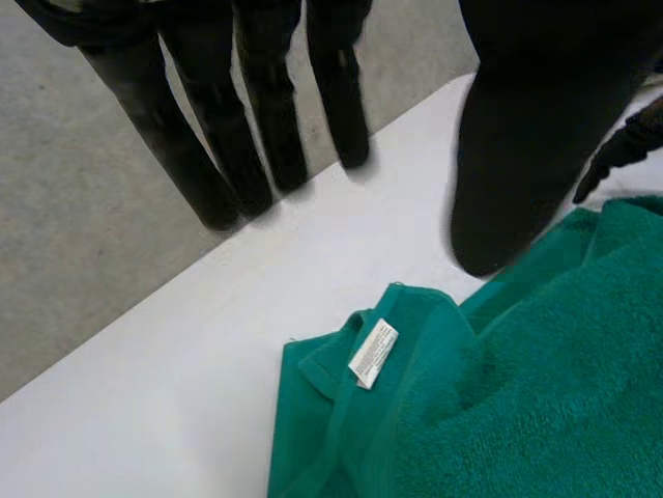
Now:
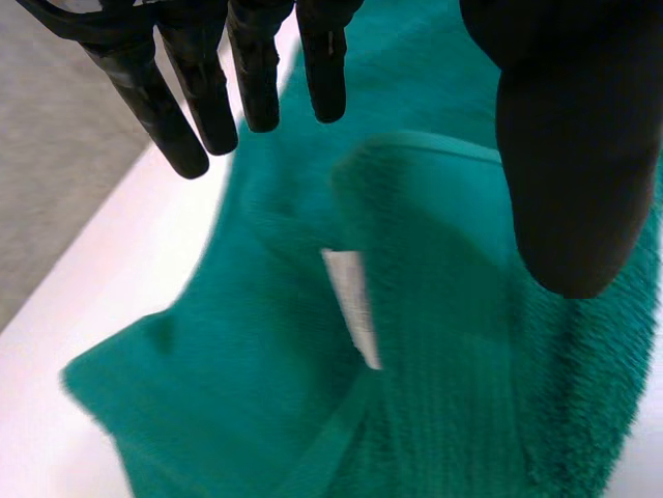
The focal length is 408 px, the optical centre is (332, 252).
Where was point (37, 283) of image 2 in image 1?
[115, 310]
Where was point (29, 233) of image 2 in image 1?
[124, 271]
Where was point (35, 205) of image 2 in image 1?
[137, 252]
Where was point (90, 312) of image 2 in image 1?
[158, 349]
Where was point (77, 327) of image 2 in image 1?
[144, 358]
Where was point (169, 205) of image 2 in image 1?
[239, 283]
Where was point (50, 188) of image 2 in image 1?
[152, 241]
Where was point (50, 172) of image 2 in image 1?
[156, 230]
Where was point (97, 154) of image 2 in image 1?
[193, 223]
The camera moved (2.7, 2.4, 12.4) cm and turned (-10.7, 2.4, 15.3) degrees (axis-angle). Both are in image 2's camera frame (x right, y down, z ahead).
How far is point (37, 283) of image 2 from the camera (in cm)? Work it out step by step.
Same point in image 1: (115, 310)
Lens distortion: small
Corrected for the turn = (115, 310) rotated by (10.7, -2.4, -15.3) degrees = (111, 292)
Shift in x = 111 - 37 = 74 px
Pixels from centre = 111 - 332 = -221 px
Depth = (focal length * move right - pixels from centre * move ahead) / shift = (408 * 2.7 - (-221) * 12.4) / 74 = (1101.6 - (-2740.4)) / 74 = 3842 / 74 = 51.9 cm
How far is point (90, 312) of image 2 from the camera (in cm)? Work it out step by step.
Same point in image 1: (158, 349)
Lens distortion: small
Corrected for the turn = (158, 349) rotated by (10.7, -2.4, -15.3) degrees = (166, 316)
Shift in x = 166 - 90 = 76 px
Pixels from centre = 166 - 332 = -166 px
Depth = (focal length * move right - pixels from centre * move ahead) / shift = (408 * 2.7 - (-166) * 12.4) / 76 = (1101.6 - (-2058.4)) / 76 = 3160 / 76 = 41.6 cm
